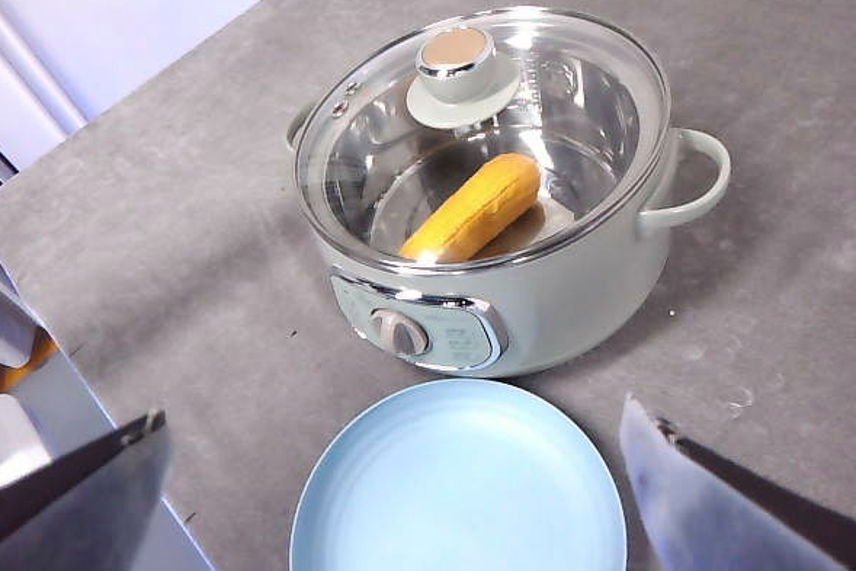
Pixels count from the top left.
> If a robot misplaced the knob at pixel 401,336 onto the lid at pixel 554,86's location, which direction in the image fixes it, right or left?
left
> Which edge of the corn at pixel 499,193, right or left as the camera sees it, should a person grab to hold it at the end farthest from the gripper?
right
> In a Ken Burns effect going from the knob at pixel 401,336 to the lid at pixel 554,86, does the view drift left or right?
right
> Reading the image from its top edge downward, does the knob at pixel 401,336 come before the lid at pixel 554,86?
no
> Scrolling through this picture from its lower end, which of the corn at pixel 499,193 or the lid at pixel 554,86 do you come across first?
the corn
